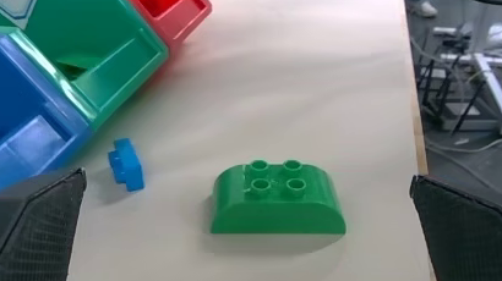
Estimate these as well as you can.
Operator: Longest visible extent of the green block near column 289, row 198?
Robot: about 2.3 inches
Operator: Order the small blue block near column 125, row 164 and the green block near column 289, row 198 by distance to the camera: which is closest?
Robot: the green block
